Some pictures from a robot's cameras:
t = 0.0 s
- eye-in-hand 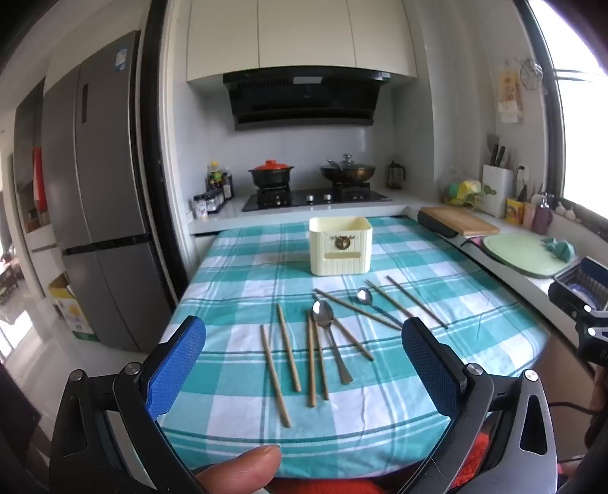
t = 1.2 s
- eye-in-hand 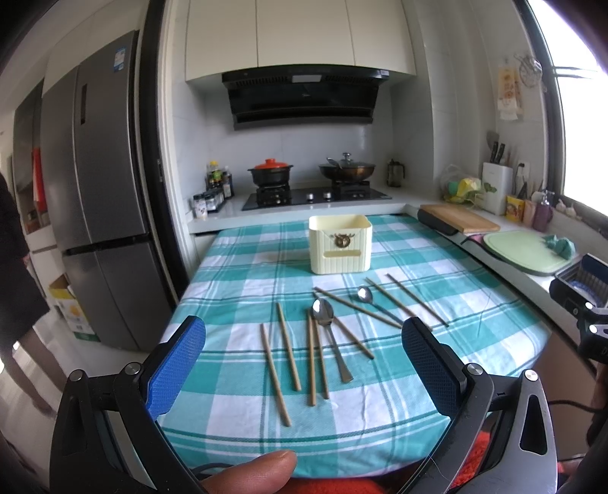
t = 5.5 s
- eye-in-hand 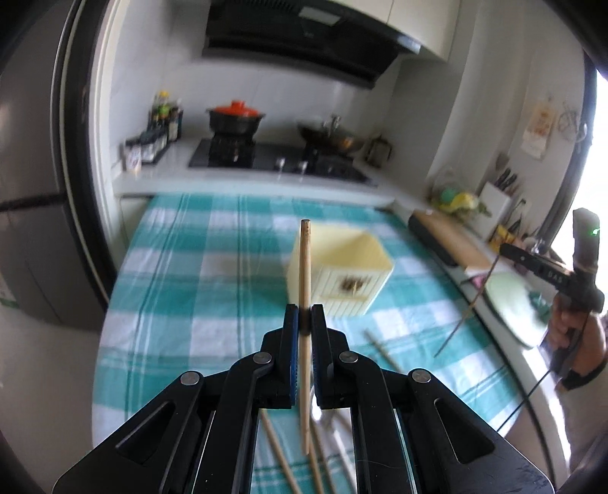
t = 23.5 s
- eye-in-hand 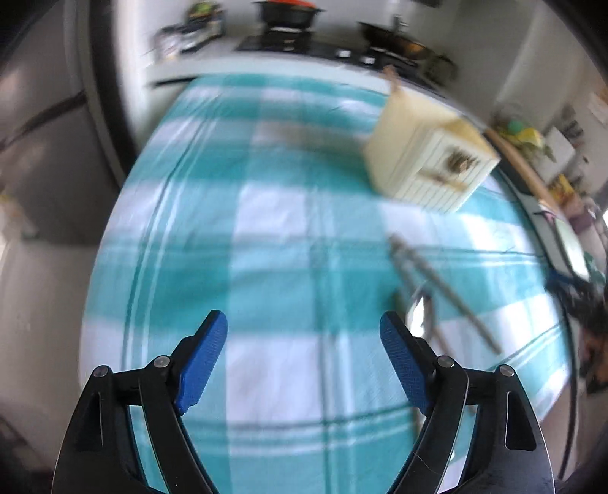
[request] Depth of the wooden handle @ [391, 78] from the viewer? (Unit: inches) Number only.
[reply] 9.5
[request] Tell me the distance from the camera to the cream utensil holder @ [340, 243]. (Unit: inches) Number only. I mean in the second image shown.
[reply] 22.7
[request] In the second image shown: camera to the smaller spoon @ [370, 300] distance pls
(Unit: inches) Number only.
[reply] 19.3
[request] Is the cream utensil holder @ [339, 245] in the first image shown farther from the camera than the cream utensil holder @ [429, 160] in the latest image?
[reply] yes
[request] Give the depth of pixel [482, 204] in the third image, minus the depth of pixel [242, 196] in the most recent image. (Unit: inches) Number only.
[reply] 22.5
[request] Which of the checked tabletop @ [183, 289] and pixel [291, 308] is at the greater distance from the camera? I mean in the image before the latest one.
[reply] checked tabletop @ [183, 289]
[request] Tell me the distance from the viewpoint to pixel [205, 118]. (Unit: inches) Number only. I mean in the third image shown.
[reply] 38.0
